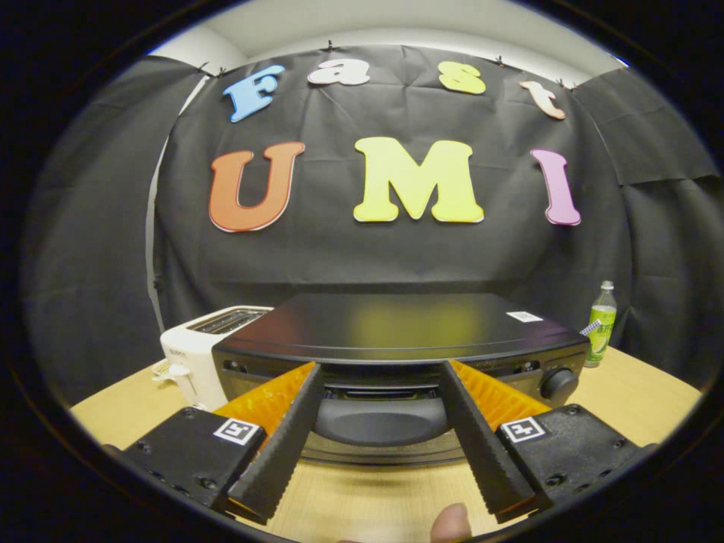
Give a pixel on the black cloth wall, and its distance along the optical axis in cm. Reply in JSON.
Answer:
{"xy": [384, 256], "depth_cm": 63.5}

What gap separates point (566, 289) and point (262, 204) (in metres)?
1.016

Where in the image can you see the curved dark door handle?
[382, 421]

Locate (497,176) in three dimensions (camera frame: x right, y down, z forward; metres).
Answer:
(0.408, -0.339, 0.607)

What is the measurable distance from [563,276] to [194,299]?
124.2 cm

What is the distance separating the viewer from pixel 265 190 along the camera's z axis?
2.167 ft

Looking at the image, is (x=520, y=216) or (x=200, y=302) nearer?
(x=520, y=216)

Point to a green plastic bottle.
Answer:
[604,331]

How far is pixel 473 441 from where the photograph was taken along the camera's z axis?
0.227ft

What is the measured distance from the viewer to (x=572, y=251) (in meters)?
0.572

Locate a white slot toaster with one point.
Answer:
(199, 354)

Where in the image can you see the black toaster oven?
(399,339)

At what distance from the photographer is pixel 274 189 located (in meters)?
0.658

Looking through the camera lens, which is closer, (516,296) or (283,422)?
(283,422)

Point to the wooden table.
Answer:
(648, 400)

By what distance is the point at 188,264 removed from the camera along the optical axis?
0.675 metres

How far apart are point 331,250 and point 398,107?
612 mm

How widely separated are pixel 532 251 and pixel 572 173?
433mm

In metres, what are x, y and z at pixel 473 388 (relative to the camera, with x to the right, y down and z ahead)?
(0.058, 0.072, 0.105)

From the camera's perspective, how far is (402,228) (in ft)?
2.078

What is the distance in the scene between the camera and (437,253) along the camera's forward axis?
622 millimetres

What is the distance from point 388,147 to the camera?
643mm

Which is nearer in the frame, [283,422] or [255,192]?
[283,422]
